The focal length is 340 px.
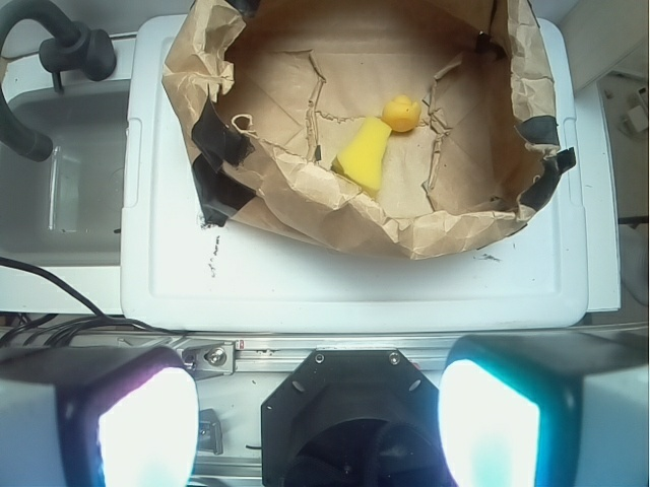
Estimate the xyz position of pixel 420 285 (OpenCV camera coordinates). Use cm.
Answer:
(9.5, 3.1, 28.2)

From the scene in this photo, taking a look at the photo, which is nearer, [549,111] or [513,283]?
[549,111]

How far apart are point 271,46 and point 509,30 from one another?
19.7 centimetres

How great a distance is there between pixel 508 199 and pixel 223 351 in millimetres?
264

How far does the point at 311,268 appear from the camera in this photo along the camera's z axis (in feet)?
0.936

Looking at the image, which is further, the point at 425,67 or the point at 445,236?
the point at 425,67

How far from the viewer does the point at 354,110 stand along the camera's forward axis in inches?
11.71

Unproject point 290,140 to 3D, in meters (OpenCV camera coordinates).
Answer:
(-0.016, -0.095, 0.294)

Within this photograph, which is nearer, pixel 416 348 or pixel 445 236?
pixel 445 236

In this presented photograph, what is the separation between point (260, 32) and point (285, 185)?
0.642 feet

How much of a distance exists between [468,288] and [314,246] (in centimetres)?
13.6

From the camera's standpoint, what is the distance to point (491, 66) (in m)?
0.283

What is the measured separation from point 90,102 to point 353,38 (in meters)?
0.258

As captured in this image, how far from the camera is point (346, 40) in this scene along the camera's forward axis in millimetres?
298

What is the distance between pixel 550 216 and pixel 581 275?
0.059 meters

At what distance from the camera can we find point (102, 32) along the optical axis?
0.294 meters

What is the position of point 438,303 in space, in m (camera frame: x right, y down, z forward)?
(0.109, 0.047, 0.280)

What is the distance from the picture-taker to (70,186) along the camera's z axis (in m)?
0.304

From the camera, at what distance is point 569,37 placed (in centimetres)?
28.4

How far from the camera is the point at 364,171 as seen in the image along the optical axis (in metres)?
0.269

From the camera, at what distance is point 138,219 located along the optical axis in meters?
0.291
